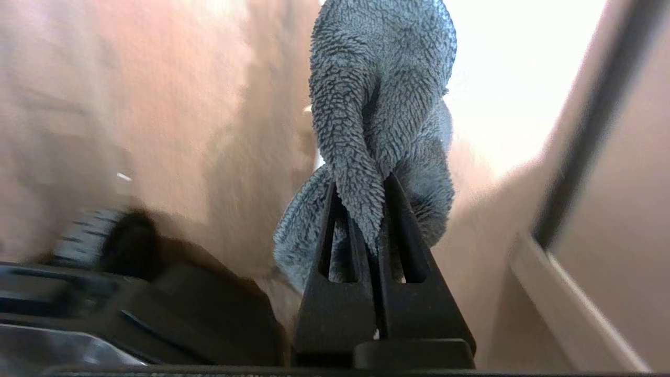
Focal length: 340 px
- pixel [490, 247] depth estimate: 543 millimetres
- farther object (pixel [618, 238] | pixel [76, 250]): pixel [76, 250]
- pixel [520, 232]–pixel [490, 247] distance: 51 millimetres
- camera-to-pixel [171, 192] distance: 515 millimetres
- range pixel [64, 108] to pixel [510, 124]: 620 millimetres
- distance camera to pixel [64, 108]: 468 millimetres
